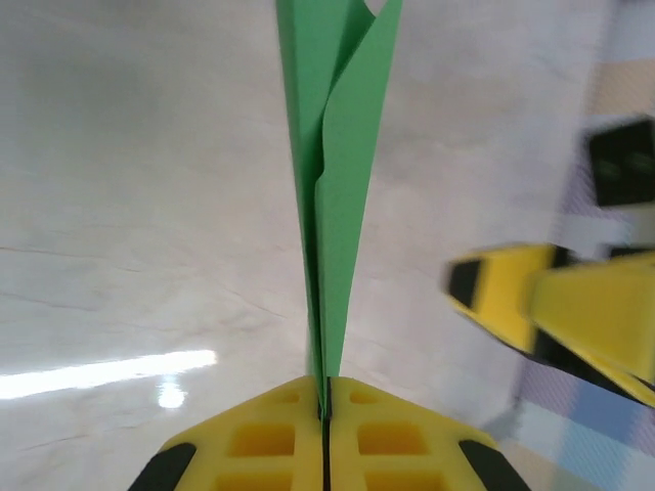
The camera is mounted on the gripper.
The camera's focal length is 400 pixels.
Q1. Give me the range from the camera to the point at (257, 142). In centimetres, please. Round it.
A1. about 24 centimetres

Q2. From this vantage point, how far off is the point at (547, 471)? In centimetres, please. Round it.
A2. about 70 centimetres

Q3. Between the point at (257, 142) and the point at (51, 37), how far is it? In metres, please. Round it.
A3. about 0.11 metres

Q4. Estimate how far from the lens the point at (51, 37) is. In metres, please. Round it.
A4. about 0.16 metres

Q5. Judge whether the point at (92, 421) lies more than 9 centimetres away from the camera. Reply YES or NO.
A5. YES

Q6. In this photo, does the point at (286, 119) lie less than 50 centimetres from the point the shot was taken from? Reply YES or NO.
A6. YES

